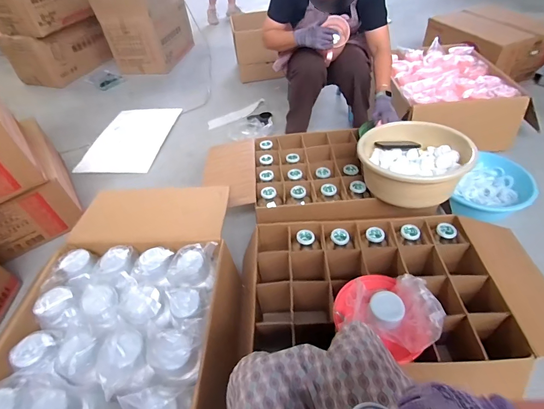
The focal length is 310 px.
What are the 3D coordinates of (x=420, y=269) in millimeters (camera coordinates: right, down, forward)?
(481, 209, 1010)

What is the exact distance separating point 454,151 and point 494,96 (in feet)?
2.340

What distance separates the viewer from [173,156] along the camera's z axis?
1.813 metres

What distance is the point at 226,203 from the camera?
3.670 feet

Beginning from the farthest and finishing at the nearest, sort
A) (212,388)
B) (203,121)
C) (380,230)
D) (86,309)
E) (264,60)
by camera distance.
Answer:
(264,60)
(203,121)
(380,230)
(86,309)
(212,388)

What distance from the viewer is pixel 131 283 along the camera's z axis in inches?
36.02

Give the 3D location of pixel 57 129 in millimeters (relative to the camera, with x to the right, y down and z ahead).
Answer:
(-1473, -515, 2142)

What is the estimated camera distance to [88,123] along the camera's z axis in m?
2.267

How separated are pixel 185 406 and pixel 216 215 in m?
0.564

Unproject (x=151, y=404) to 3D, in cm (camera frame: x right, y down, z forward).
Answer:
(-25.8, 42.6, 66.6)

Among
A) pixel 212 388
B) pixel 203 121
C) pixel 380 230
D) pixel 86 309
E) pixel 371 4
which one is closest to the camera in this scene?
pixel 212 388

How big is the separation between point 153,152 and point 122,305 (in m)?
1.353

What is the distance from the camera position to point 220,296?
2.992 feet

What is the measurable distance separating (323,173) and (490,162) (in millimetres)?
732

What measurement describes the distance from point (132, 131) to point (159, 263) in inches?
54.92

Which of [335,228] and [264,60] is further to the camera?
[264,60]

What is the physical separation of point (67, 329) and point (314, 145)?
43.68 inches

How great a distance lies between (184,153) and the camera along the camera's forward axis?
5.998 ft

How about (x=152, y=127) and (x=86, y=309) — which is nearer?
(x=86, y=309)

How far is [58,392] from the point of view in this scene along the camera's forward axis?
2.365 ft

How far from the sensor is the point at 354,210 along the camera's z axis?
115.1 centimetres

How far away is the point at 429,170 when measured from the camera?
107.3cm

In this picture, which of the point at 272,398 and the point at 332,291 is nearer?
the point at 272,398
